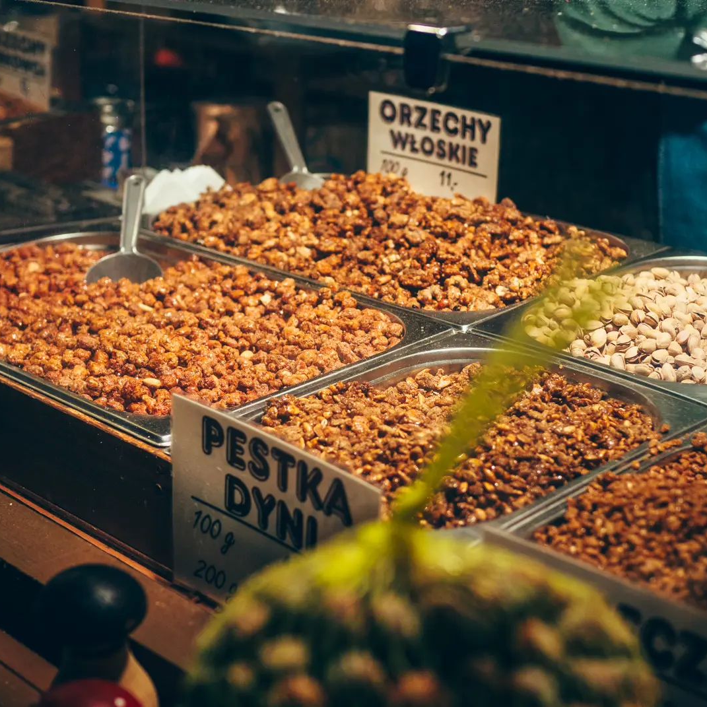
1. Please give distance of the black rounded object at (92, 606) from the metal display bin at (476, 352). (in mm)
502
2. For this image, determine the depth of the metal scoop at (127, 243). (in mm)
1551
3. Does the black rounded object at (92, 606) surpass 30 mm in width? True or false?
true
4. Longest side of the metal display bin at (476, 352) — how long? (in mm)
396
